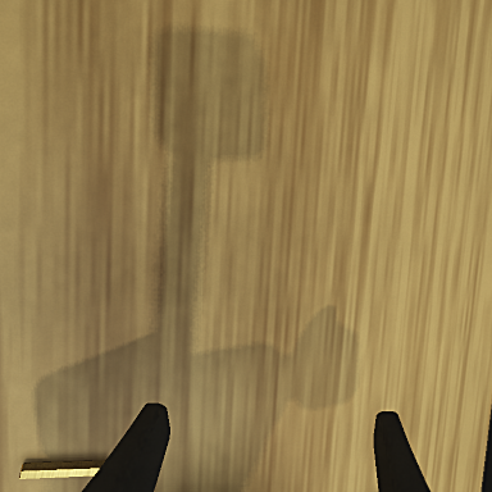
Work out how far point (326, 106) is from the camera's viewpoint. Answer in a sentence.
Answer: From the look of it, point (326, 106) is 0.20 m from the camera.
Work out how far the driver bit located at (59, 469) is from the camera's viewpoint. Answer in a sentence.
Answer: From the look of it, the driver bit located at (59, 469) is 0.17 m from the camera.
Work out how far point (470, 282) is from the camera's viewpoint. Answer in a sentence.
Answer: From the look of it, point (470, 282) is 0.26 m from the camera.
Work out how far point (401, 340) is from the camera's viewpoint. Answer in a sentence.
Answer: From the look of it, point (401, 340) is 0.24 m from the camera.
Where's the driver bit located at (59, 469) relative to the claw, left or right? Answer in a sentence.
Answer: In this image, the driver bit located at (59, 469) sits on the gripper's left.
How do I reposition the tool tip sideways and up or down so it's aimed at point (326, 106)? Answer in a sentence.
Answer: In the plane perpendicular to the gripper's axis, the tool must move to align with point (326, 106) by 0.02 m to the right and 0.08 m up.
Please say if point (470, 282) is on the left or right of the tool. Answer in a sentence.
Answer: With the gripper as reference, point (470, 282) sits to the right.
